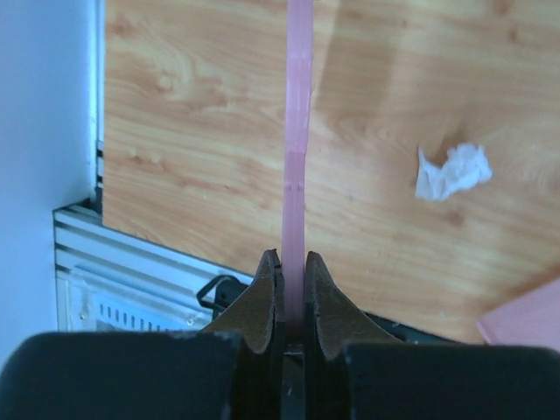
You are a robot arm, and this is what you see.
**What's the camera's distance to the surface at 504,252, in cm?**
About 30.5 cm

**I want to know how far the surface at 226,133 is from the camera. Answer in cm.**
About 35.0 cm

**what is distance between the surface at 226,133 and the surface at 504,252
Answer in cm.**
About 26.3 cm

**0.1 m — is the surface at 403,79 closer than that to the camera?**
Nope

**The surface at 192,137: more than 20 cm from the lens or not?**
Yep

